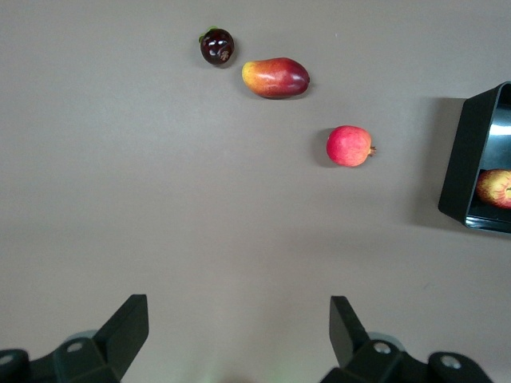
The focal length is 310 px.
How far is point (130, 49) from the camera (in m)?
0.59
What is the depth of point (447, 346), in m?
0.66
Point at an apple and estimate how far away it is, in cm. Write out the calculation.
Pixel: (496, 188)
Edges: (493, 170), (493, 205)
Size in pixels = 205 - 170 = 35 px
True size ≈ 6.3 cm
Distance = focal length * true size / size in pixels = 310 * 6.3 / 35 = 55.8 cm
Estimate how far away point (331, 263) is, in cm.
64.1
